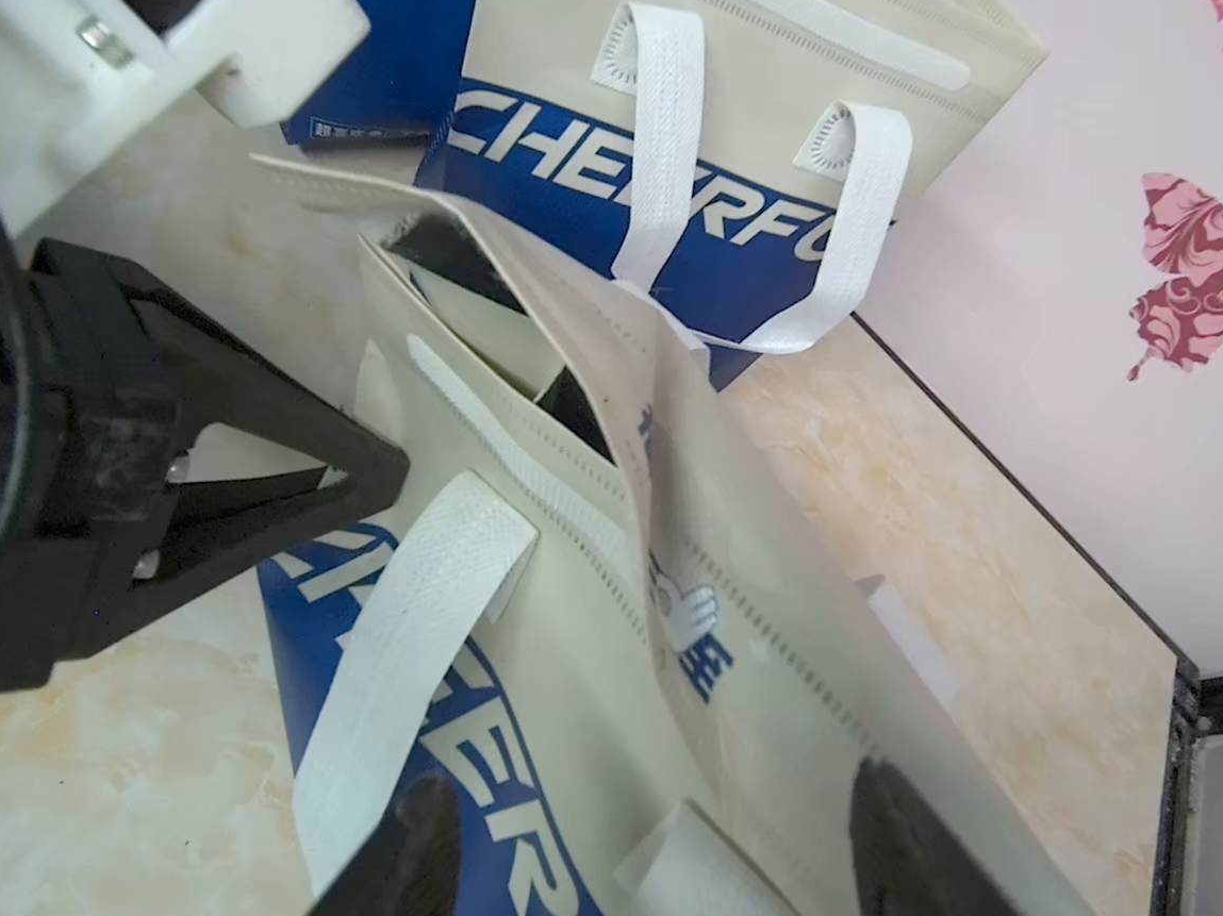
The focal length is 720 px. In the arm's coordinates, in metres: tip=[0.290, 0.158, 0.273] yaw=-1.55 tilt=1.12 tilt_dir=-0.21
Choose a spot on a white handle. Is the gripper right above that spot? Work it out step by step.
White handle: at (704, 908)
Spot straight below the gripper: (376, 894)
Gap right in the picture ≈ 0.024 m
Gap up in the picture ≈ -0.009 m
Picture right, in the arm's axes = (cos(yaw), sin(yaw)) = (cos(-1.55), sin(-1.55)) = (0.021, -1.000)
Picture up, in the arm's axes = (-sin(yaw), cos(yaw)) = (1.000, 0.021)
Move = gap right * picture right + gap up * picture up = 0.024 * (0.021, -1.000) + (-0.009) * (1.000, 0.021) = (-0.008, -0.024) m
New position = tip + move = (0.290, 0.158) + (-0.008, -0.024) = (0.282, 0.134) m
Length of the move = sqrt((-0.008)^2 + (-0.024)^2) = 0.025 m
Lined up (within 0.02 m)? 0.025 >= 0.02, so no
